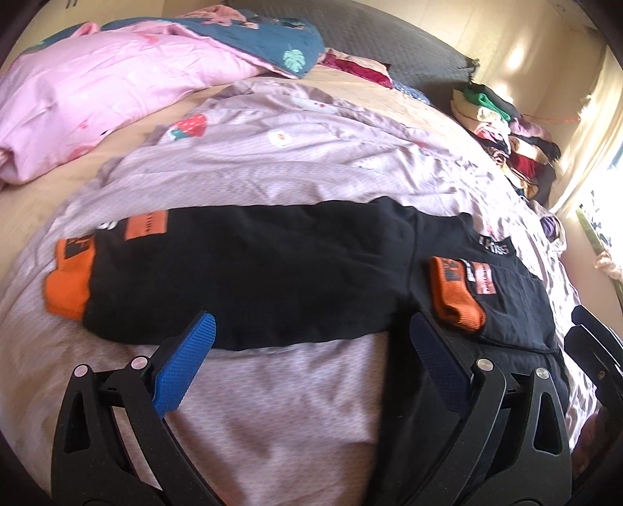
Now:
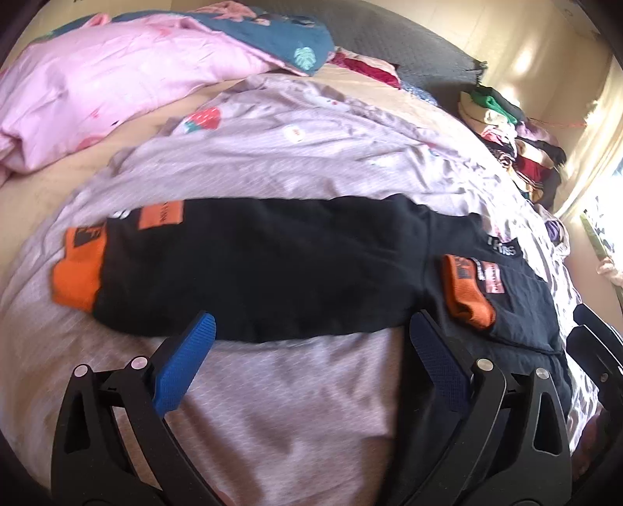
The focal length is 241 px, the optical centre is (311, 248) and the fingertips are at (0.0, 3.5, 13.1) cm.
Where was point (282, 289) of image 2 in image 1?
[262, 297]
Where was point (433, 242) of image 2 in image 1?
[420, 244]
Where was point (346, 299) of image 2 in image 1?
[326, 305]
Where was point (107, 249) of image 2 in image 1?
[95, 260]
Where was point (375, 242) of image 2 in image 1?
[358, 246]
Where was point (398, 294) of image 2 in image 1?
[380, 299]
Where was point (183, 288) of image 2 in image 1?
[167, 297]
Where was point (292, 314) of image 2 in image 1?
[272, 322]
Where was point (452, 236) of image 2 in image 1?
[440, 238]
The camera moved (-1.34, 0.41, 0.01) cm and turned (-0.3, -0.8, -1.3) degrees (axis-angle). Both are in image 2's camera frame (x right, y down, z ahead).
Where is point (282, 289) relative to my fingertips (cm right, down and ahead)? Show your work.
In image 1: (262, 297)
Lens distortion: small
Corrected for the turn = (262, 297) rotated by (0.3, 0.8, 1.3) degrees = (264, 294)
Parallax in x = 264 - 282 = -18 px
Pixels from centre = 264 - 311 = -47 px
Depth = (focal length * move right - pixels from centre * move ahead) / parallax = (241 * (-1.34) - (-47) * 0.01) / (-18) = (-322.94 - (-0.47)) / (-18) = -322.47 / (-18) = 17.9 cm
Right of the camera: about -2.2 cm
Down from the camera: about 3.2 cm
From the fingertips = (right, down, depth) - fingertips = (-2.2, 3.2, 17.9) - (0.0, 3.5, 13.1) = (-2.2, -0.3, 4.8) cm
Would closing now pinch that exact spot? no
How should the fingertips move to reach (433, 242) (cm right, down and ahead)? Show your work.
In image 1: (420, 244)
Lens distortion: small
Corrected for the turn = (420, 244) rotated by (0.3, 0.8, 1.3) degrees = (424, 245)
Parallax in x = 424 - 433 = -9 px, too small to triangulate
Depth by eye: about 25.2 cm
Right of the camera: about 14.1 cm
Down from the camera: about -0.7 cm
From the fingertips = (right, down, depth) - fingertips = (14.1, -0.7, 25.2) - (0.0, 3.5, 13.1) = (14.1, -4.2, 12.1) cm
Would closing now pinch that exact spot? no
